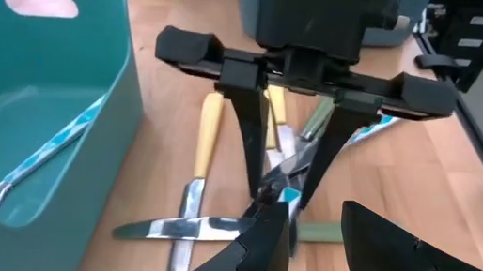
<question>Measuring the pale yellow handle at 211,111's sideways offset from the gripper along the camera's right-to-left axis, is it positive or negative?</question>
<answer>positive</answer>
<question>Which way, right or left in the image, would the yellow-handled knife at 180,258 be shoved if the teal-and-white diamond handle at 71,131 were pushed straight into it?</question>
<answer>right</answer>
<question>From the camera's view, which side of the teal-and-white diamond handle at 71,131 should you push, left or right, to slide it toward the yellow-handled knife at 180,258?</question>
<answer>left</answer>
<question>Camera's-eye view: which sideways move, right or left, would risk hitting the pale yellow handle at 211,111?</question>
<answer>left</answer>
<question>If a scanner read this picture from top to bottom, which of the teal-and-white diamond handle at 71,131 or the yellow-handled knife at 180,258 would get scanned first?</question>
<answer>the teal-and-white diamond handle</answer>
